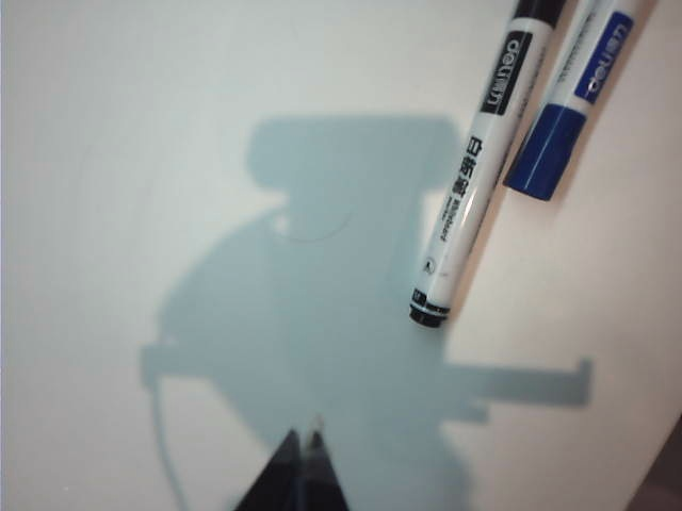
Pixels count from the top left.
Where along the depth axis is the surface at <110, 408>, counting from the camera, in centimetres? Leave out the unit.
23.2
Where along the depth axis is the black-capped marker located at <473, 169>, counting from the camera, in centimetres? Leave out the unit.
17.2
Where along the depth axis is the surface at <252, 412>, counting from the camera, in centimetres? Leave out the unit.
21.8
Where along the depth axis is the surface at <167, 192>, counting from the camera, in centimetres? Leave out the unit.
21.1
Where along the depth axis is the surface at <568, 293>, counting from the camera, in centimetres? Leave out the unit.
18.4
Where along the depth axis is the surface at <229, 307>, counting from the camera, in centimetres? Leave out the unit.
21.3
